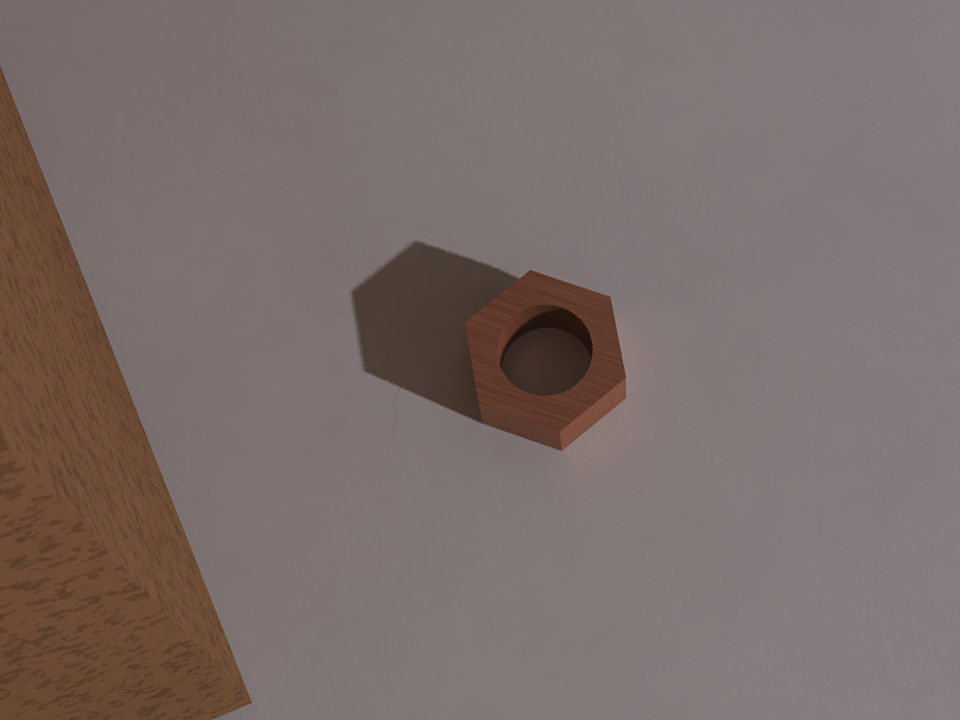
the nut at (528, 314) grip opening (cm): 3.2
